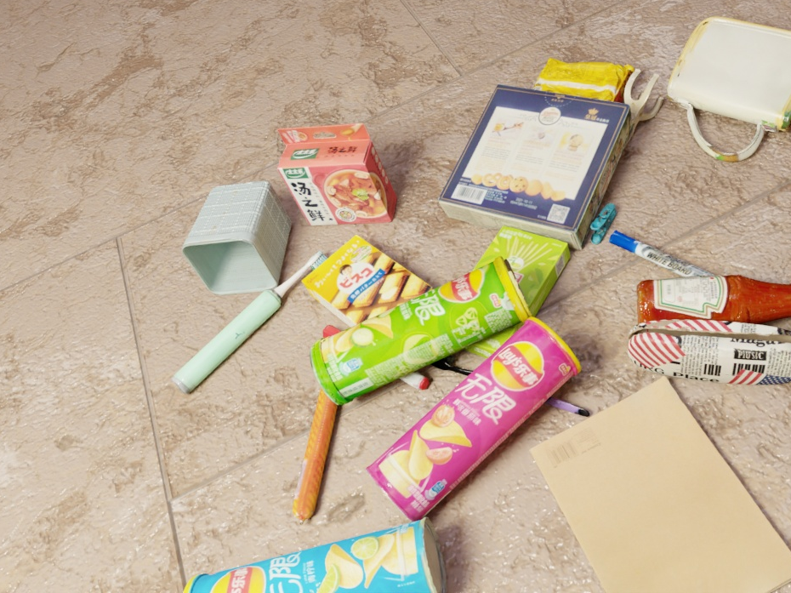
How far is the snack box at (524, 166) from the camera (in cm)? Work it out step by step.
Edges: (463, 148), (609, 184)
Physical size across the view ≈ 17.8 cm
Size in the image = sqrt((609 - 463)^2 + (184 - 148)^2) = 150 px
Focal length ≈ 780 px
Depth = focal length * physical size / size in the image = 780 * 17.8 / 150 = 92.6 cm
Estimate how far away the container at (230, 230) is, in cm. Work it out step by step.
Edges: (236, 183), (236, 293)
Physical size across the view ≈ 13.3 cm
Size in the image = 293 - 183 = 110 px
Depth = focal length * physical size / size in the image = 780 * 13.3 / 110 = 94.3 cm
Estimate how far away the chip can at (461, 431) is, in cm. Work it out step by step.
Edges: (389, 498), (561, 338)
Physical size across the view ≈ 21.9 cm
Size in the image = sqrt((561 - 389)^2 + (498 - 338)^2) = 235 px
Depth = focal length * physical size / size in the image = 780 * 21.9 / 235 = 72.7 cm
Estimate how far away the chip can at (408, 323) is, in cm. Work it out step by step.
Edges: (317, 380), (519, 286)
Physical size across the view ≈ 22.3 cm
Size in the image = sqrt((519 - 317)^2 + (380 - 286)^2) = 223 px
Depth = focal length * physical size / size in the image = 780 * 22.3 / 223 = 78.0 cm
